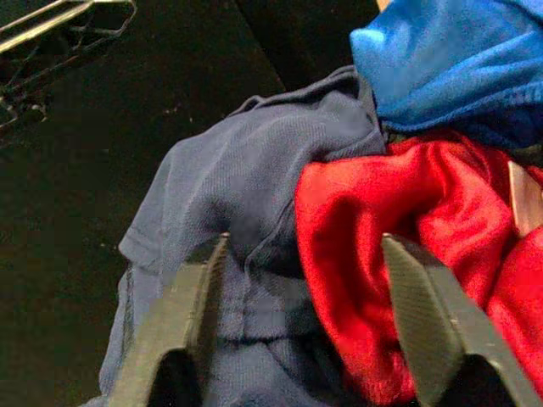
Question: I want to know how far the dark blue shirt near 245,194 is from the camera. (Unit: mm)
Answer: Roughly 130 millimeters

Question: How far from the camera would you say the red cloth near 377,254 is? (Unit: mm)
Answer: Roughly 116 millimeters

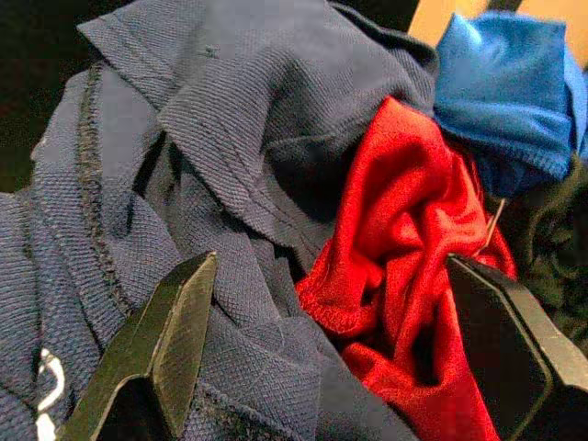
Question: I want to know how far the surface at 127,329 is from the camera. (Unit: mm)
Answer: Roughly 71 millimeters

Question: How far from the camera would you say the surface at 391,349 is? (Unit: mm)
Answer: Roughly 138 millimeters

